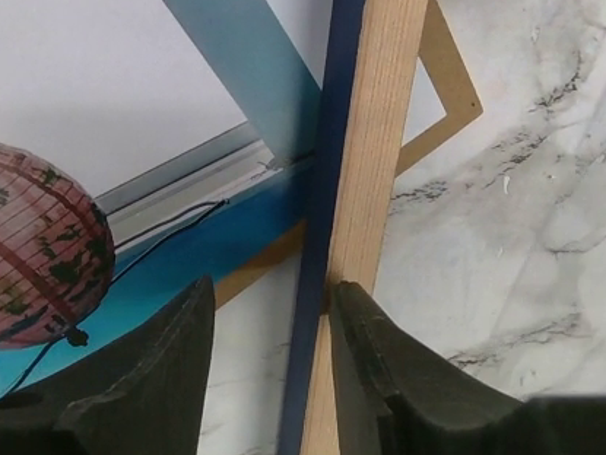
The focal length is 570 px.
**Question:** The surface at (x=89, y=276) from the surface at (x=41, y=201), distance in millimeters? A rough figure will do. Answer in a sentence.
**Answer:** From the surface at (x=89, y=276) to the surface at (x=41, y=201) it is 24 millimetres.

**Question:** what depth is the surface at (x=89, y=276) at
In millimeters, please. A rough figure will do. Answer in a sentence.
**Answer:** The camera depth at the surface at (x=89, y=276) is 150 millimetres.

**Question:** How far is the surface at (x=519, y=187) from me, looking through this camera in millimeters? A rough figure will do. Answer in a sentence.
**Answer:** The depth of the surface at (x=519, y=187) is 185 millimetres.

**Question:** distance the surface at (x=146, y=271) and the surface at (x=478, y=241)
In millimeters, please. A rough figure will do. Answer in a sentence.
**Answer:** The direct distance between the surface at (x=146, y=271) and the surface at (x=478, y=241) works out to 107 millimetres.

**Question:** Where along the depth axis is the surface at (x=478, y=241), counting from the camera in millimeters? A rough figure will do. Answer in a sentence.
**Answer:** The surface at (x=478, y=241) appears at a camera distance of 191 millimetres.

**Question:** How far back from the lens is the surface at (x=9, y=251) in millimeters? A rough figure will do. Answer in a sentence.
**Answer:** The camera is separated from the surface at (x=9, y=251) by 141 millimetres.

